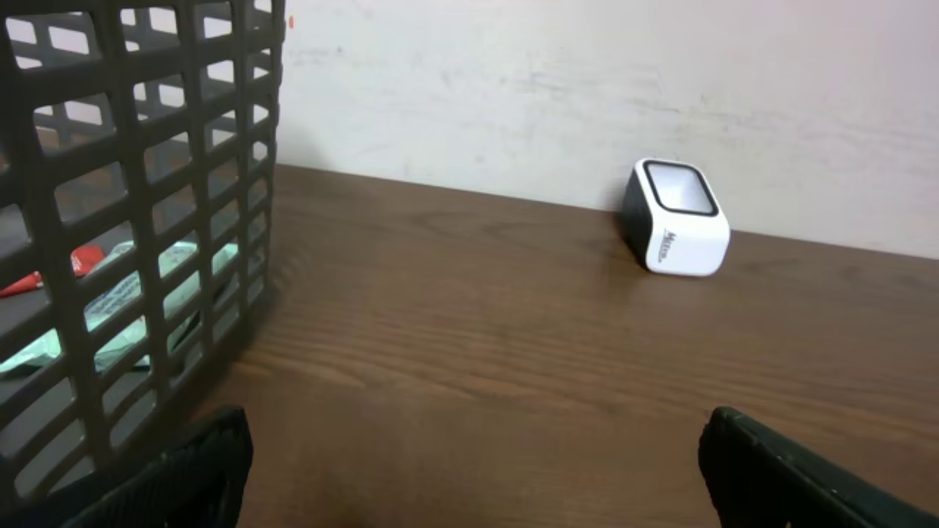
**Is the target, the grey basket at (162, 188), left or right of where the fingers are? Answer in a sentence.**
To reach the grey basket, the hand has to go left.

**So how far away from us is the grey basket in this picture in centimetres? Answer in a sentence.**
The distance from the camera to the grey basket is 17.4 centimetres.

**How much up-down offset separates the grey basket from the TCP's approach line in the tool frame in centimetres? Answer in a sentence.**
Seen from the wrist camera, the grey basket sits off the gripper axis vertically, at 2.1 centimetres up.

